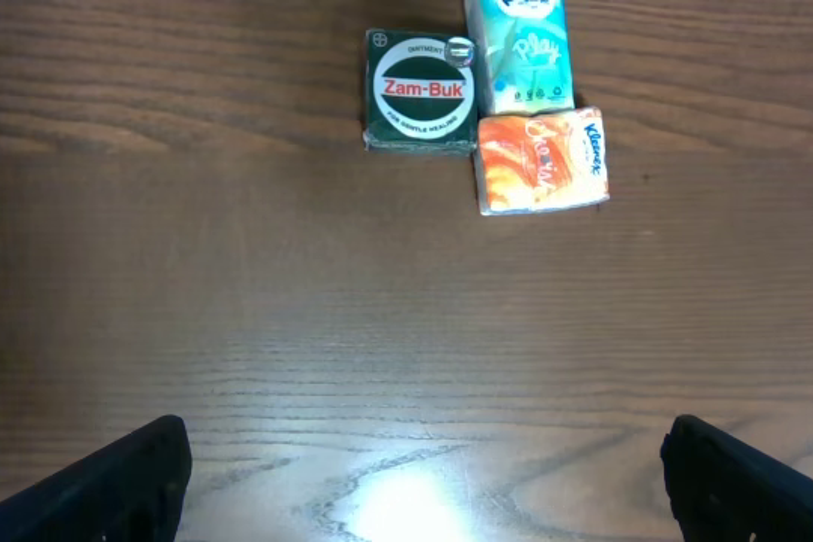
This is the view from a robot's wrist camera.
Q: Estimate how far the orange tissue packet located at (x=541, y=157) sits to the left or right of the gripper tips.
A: right by 0.065 m
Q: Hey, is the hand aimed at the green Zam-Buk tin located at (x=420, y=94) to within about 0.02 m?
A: no
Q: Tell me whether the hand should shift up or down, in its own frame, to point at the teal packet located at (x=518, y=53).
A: up
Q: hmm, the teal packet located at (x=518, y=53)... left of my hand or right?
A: right
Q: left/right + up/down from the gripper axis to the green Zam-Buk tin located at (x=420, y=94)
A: left by 0.002 m, up by 0.042 m
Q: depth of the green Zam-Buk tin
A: approximately 0.270 m
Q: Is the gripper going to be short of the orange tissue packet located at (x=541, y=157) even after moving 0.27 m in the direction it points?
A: no
